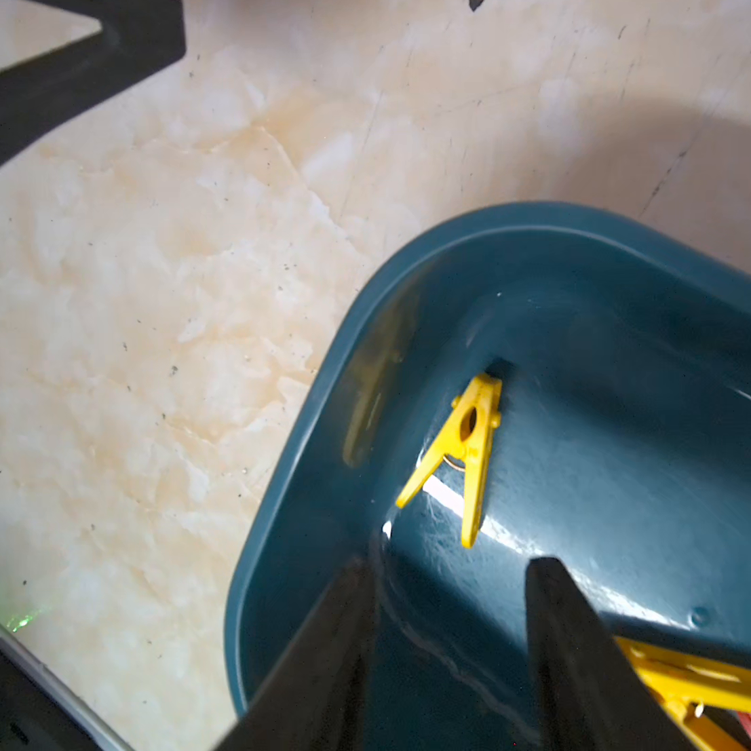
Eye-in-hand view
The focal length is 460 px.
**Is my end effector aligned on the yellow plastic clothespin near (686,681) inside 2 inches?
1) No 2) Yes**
1) No

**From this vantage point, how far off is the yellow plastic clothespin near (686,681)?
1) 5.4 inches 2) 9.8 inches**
1) 5.4 inches

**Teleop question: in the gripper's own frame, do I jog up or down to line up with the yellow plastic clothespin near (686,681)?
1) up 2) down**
2) down

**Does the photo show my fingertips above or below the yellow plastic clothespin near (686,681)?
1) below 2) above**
2) above

